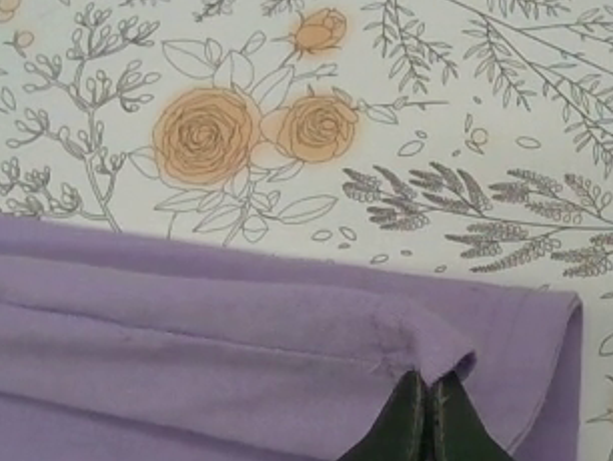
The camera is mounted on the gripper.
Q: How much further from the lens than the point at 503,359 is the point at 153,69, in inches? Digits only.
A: 3
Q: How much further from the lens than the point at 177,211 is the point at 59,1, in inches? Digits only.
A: 2
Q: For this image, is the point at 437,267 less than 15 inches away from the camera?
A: yep
